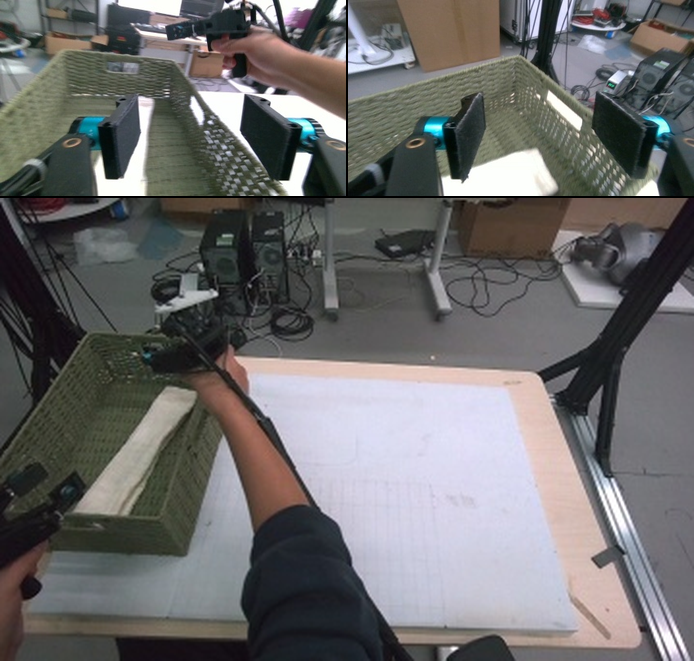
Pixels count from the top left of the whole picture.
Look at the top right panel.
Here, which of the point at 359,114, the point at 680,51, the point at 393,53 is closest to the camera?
the point at 359,114

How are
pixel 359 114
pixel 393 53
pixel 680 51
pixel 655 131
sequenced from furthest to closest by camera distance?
1. pixel 680 51
2. pixel 393 53
3. pixel 359 114
4. pixel 655 131

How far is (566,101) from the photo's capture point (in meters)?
0.249

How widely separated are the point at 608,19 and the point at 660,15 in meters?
0.730

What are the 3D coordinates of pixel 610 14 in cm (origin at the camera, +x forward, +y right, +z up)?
(255.3, 130.7, 122.1)

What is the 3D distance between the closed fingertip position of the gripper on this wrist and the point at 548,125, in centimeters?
21.1

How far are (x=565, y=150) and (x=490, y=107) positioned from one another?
167 mm

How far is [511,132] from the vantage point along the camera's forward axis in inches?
13.09

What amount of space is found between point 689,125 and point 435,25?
2.069 meters

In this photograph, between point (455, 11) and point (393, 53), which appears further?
point (393, 53)

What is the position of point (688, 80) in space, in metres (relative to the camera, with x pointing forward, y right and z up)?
(1.149, 1.094, 0.117)

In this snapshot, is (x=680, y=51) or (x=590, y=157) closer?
(x=590, y=157)

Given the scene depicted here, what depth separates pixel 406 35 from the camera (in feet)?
5.743

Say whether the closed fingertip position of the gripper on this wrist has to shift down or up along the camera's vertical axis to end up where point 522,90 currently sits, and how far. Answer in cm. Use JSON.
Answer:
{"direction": "up", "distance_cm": 2.4}

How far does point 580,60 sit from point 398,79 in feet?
5.762

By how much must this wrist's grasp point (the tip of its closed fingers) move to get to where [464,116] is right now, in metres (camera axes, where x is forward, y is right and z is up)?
(-0.034, -0.034, 0.000)

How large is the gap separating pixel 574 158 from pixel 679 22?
3064 mm

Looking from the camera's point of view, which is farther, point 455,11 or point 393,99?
point 455,11

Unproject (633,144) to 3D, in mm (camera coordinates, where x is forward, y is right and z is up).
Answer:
(72, 47, -19)

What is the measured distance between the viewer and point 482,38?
5.539ft

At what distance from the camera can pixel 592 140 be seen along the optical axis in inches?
9.08

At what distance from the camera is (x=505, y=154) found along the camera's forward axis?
0.984 ft

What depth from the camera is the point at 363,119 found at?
23.8 cm

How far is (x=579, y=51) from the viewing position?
6.941 ft

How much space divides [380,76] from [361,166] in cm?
154.6

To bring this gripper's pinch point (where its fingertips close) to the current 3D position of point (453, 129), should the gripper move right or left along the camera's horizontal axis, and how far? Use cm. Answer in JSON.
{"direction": "left", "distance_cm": 3.6}

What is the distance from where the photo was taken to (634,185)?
160mm
